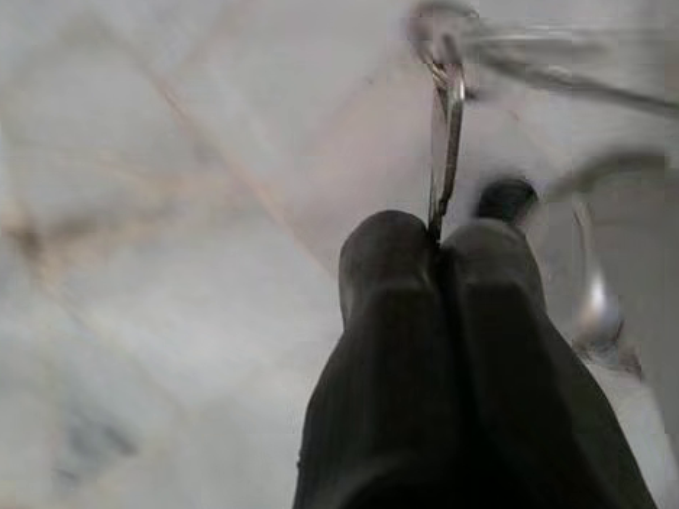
If you measured from the camera, would pixel column 404, row 86 or pixel column 90, row 275 be closer?

pixel column 404, row 86

the depth at pixel column 491, row 62, in inches? A rough figure will do. Spell it out.

twenty-three inches

Please determine how far apart the pale tiled floor at column 141, row 97 and pixel column 401, row 104 are. (in inches) A rough figure will do. Spell it out.

eleven inches

Give an estimate of the distance between pixel column 675, row 2 and pixel column 491, row 62. (in inches) A rough figure will do. Spell it out.

eight inches

what is distance of pixel column 214, row 6 to the camera
(in inches) A rough figure will do. Spell it out.

twenty-four inches

